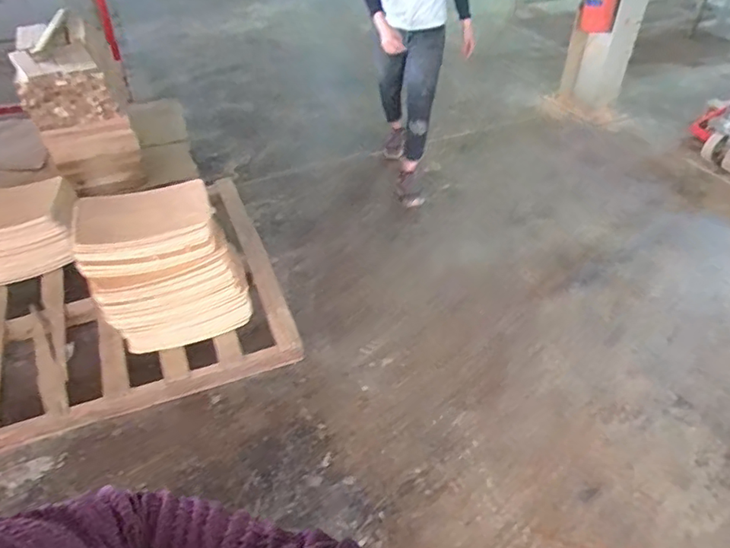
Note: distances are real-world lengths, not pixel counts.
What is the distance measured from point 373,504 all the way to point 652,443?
0.86m

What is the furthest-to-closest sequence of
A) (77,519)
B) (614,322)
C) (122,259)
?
(614,322) → (122,259) → (77,519)

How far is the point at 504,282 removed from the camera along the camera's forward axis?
213.4 centimetres

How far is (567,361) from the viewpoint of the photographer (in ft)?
6.04

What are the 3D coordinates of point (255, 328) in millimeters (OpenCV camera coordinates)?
(-402, 199, 1957)

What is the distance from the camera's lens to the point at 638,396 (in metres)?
1.73

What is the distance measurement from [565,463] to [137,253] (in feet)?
4.49

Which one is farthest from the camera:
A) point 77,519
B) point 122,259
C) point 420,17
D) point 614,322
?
point 420,17

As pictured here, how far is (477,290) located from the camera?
208.6 centimetres

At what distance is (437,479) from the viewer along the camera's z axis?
151.3 centimetres

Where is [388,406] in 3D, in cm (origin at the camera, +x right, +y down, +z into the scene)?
(7.3, 41.7, 167.8)

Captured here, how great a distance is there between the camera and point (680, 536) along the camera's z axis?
54.81 inches

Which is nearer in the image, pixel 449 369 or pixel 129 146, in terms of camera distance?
pixel 449 369

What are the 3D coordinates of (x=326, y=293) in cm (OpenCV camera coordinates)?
(-14.6, 7.4, 203.1)

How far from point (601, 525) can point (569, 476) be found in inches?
5.69

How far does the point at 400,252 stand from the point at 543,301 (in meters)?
0.60

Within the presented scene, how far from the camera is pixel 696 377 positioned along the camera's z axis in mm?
1770

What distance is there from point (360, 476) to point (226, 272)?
0.72 m

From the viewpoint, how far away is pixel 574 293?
2.09 meters

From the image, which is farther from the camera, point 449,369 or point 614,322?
point 614,322

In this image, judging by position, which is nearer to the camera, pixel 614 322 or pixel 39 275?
pixel 39 275

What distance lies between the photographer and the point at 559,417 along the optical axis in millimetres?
1671

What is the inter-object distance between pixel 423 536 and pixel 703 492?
796mm
